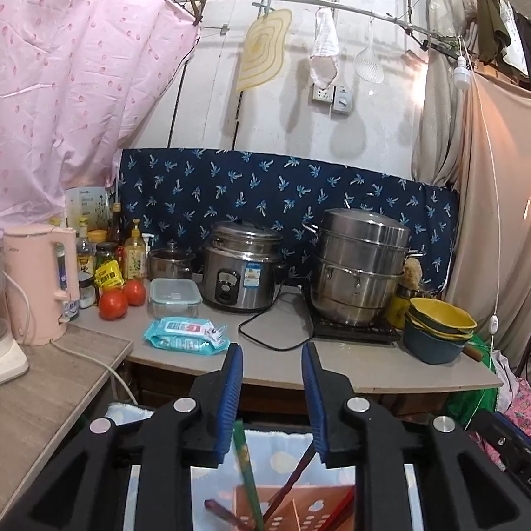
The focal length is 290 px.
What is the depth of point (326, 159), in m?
1.131
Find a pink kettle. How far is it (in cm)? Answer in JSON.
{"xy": [38, 281], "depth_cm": 43.8}
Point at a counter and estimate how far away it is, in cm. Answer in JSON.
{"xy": [364, 369], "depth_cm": 67.8}
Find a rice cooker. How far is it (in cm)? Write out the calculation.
Position in the image: (243, 271)
Opposite edges: (204, 262), (276, 273)
Span in the image = √((276 − 204)² + (273 − 262)²) = 73 px
Real span ≈ 22.7 cm
Depth = focal length × real span ÷ span in the image = 290 × 22.7 ÷ 73 = 90.2 cm
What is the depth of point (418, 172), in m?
1.119
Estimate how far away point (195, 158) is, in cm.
102.0
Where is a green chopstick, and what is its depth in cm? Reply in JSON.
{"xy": [246, 476], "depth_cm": 20.0}
